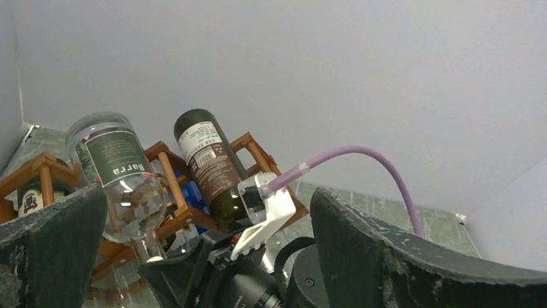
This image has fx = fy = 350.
How far in front of the end effector tip, along its axis, is the dark bottle located at (207, 155), in metres? Roughly is fine. Leave out the unit. Don't guess: give 'n/a' if it isn't shown.
Answer:
0.23
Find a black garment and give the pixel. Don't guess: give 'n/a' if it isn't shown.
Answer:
n/a
Find the wine rack. Give the pixel, then the depth in metres. Don't guess: give 'n/a' if it isn't shown.
Answer:
(41, 175), 0.43 meters
